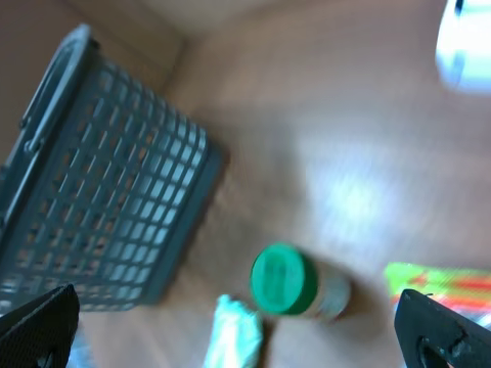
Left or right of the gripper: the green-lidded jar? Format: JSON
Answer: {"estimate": "right"}
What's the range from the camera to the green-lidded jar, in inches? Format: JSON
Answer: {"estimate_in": 11.3}
